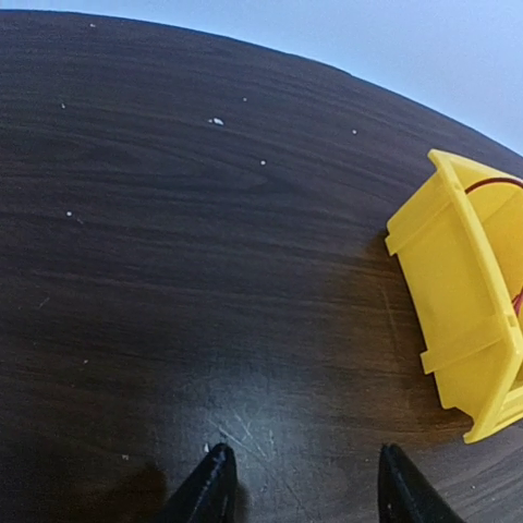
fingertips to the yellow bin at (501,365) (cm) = 12.6
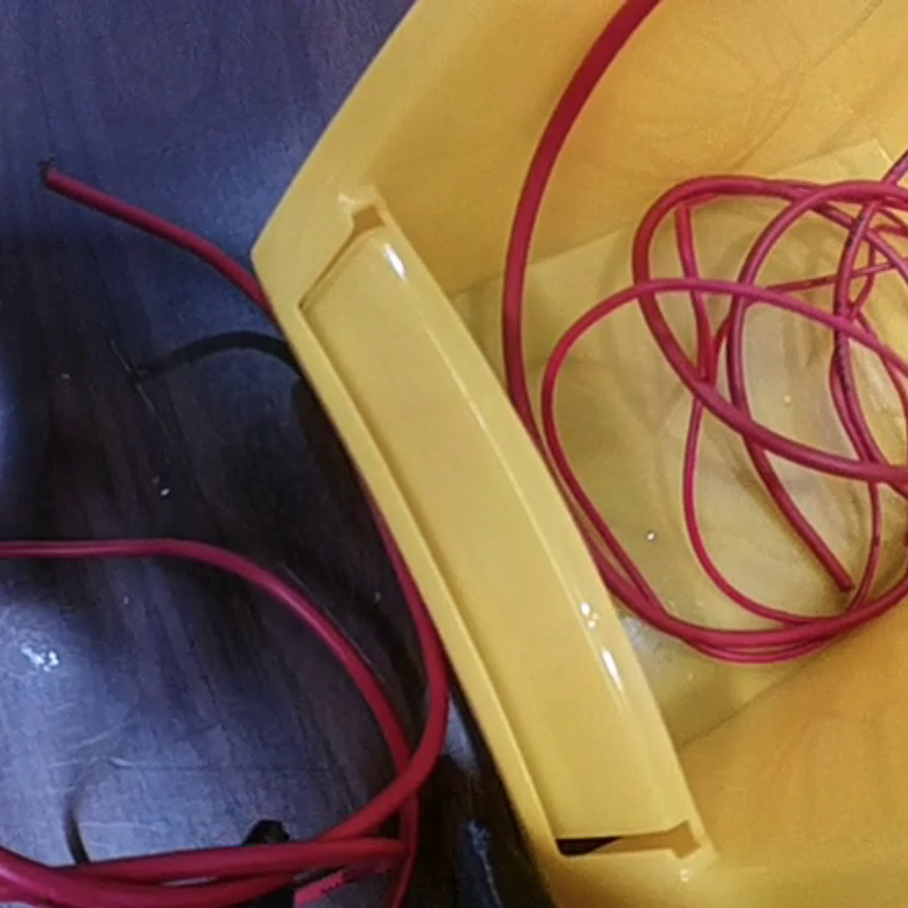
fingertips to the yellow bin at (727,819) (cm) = 5.1
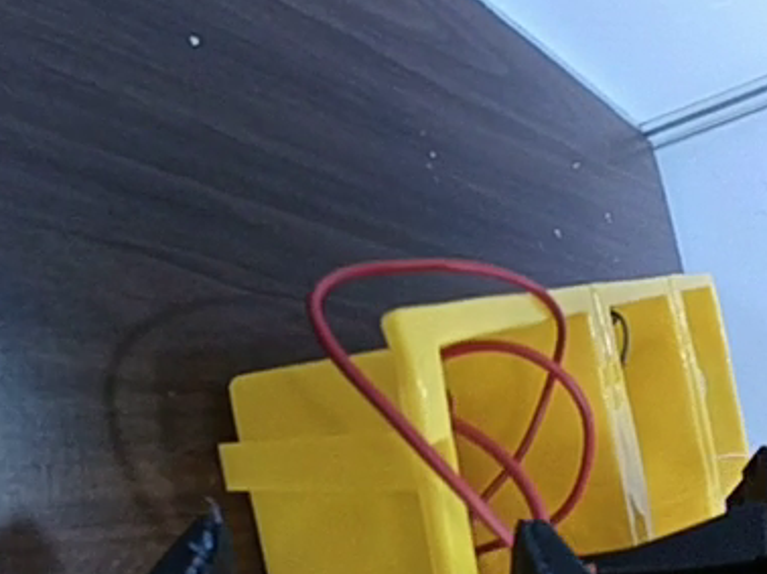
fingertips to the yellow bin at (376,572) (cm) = 7.1
